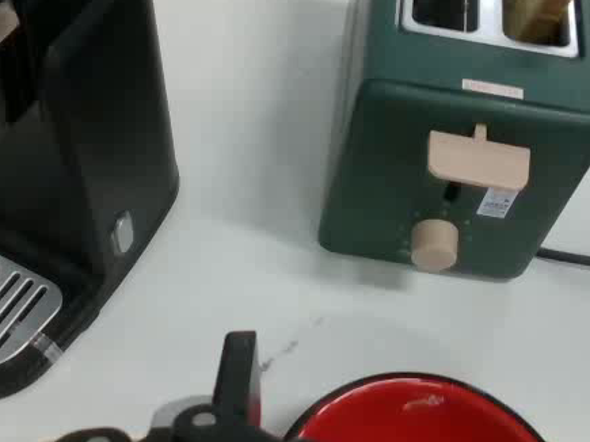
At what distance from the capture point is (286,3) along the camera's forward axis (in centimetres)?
65.6

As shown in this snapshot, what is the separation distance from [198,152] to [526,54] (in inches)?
9.27

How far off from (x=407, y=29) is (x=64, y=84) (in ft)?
0.565

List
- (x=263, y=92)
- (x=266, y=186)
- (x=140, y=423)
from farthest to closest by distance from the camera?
1. (x=263, y=92)
2. (x=266, y=186)
3. (x=140, y=423)

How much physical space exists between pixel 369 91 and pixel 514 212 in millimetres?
120

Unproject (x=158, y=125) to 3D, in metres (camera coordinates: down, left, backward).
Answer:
(-0.054, 0.077, -0.463)

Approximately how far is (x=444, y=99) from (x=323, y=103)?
20.9 cm

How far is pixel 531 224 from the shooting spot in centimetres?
46.7

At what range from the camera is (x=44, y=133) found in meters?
0.374

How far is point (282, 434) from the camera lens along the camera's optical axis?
0.456 meters

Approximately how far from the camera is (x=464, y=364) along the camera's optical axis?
49.4 cm

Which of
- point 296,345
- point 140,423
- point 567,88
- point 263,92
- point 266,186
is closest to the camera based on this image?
point 567,88

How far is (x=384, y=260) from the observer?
1.726ft

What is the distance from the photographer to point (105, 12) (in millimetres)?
362

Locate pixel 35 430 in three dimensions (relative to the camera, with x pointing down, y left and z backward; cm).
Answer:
(11.3, 14.0, -44.2)

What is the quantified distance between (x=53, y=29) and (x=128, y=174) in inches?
4.65

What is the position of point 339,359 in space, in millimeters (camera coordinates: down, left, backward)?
(83, -27, -486)

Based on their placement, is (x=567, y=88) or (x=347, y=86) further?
(x=347, y=86)

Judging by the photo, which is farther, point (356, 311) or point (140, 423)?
point (356, 311)

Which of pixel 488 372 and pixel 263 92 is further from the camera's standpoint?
pixel 263 92

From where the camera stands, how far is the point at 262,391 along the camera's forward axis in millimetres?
470

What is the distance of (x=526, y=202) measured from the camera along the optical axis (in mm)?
451

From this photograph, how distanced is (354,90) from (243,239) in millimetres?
147
